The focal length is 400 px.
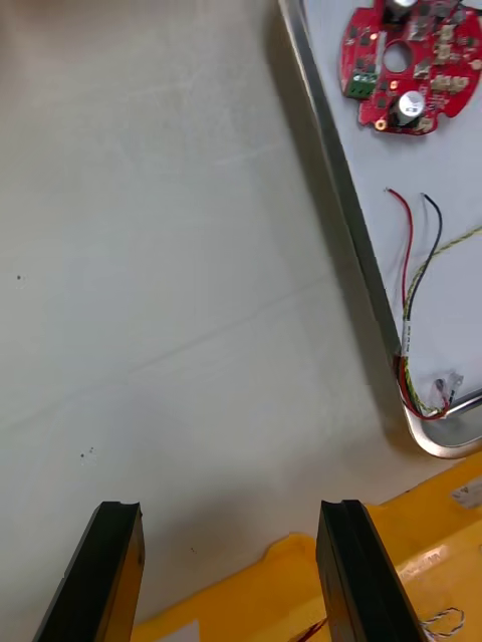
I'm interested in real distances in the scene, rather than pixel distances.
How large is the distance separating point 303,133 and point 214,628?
1.073 feet

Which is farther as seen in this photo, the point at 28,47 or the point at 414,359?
the point at 414,359

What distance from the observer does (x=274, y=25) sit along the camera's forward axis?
24.4 centimetres

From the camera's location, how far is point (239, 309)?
0.873 feet

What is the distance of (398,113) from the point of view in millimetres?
240

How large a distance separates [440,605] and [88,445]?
322mm

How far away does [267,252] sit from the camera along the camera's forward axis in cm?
26.5

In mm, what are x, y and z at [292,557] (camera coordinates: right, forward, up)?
(45, 290, -175)

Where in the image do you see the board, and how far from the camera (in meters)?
(410, 61), 0.252 meters

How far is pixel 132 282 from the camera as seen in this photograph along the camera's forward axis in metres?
0.25

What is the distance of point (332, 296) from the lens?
0.28 meters

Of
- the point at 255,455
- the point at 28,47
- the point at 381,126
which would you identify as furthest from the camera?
the point at 255,455

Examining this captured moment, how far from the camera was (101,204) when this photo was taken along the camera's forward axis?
0.24 m

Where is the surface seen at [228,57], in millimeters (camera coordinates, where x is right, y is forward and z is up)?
(-2, 243, 163)

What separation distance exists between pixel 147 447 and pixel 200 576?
11.4cm

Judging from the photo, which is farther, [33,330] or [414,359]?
[414,359]

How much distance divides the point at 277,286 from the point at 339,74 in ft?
0.47

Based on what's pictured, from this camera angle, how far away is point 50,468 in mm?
263
